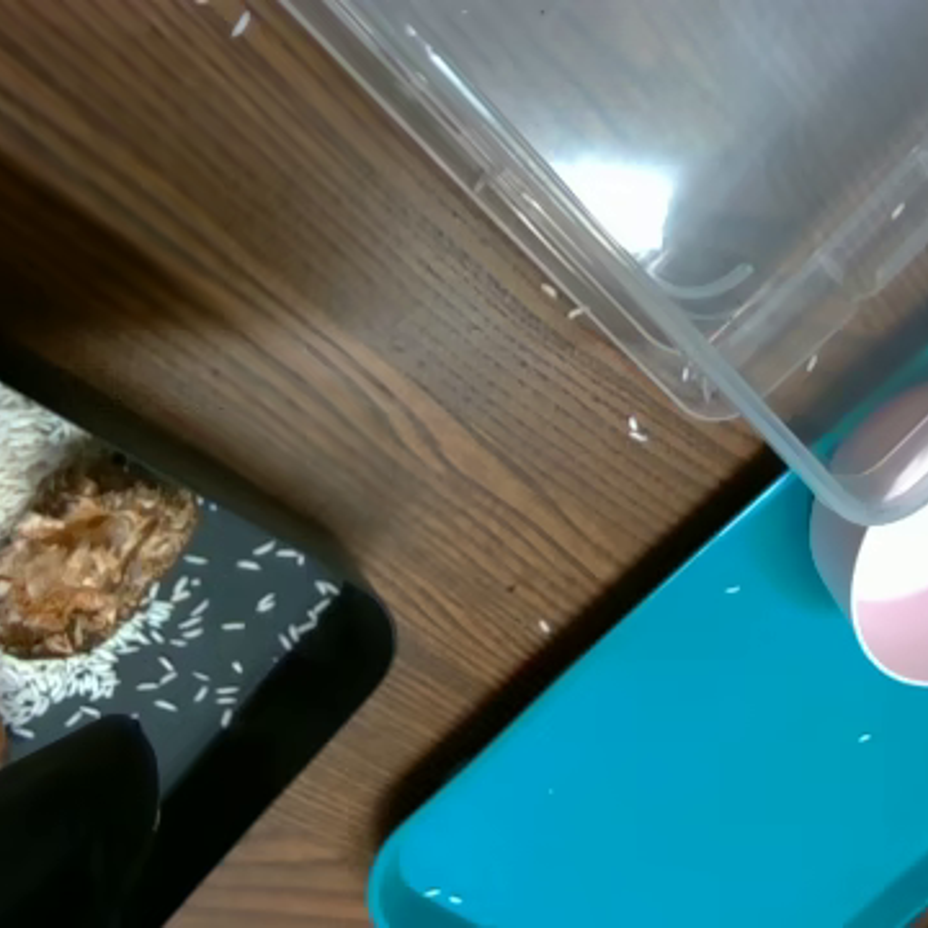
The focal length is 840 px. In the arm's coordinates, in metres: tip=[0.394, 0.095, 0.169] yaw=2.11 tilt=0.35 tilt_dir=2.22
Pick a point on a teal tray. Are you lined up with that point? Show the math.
Teal tray: pixel (712, 787)
Where the gripper would land: (353, 351)
Gap right in the image ≈ 0.140 m
Gap up in the image ≈ -0.214 m
Image right, in the arm's axes = (cos(yaw), sin(yaw)) = (cos(2.11), sin(2.11)) = (-0.513, 0.858)
Image up, in the arm's axes = (-sin(yaw), cos(yaw)) = (-0.858, -0.513)
Move = gap right * image right + gap up * image up = 0.140 * (-0.513, 0.858) + (-0.214) * (-0.858, -0.513) = (0.112, 0.230) m
New position = tip + move = (0.394, 0.095) + (0.112, 0.230) = (0.506, 0.325) m
Length of the move = sqrt(0.112^2 + 0.230^2) = 0.256 m
Lined up (within 0.02 m)? 0.256 >= 0.02, so no
